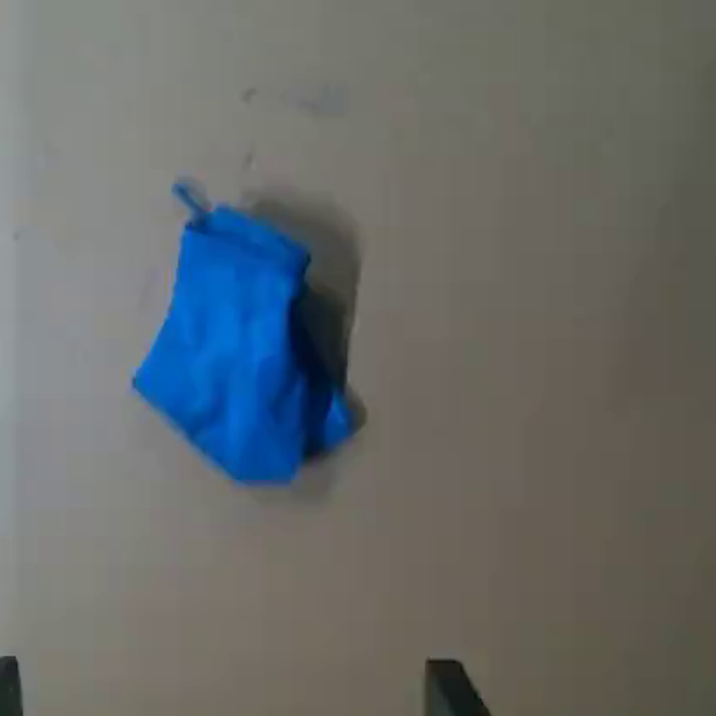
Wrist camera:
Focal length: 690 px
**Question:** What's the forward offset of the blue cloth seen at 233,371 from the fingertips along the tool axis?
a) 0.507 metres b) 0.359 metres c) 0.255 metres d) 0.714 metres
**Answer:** c)

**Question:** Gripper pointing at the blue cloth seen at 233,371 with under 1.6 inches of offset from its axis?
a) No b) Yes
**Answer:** a)

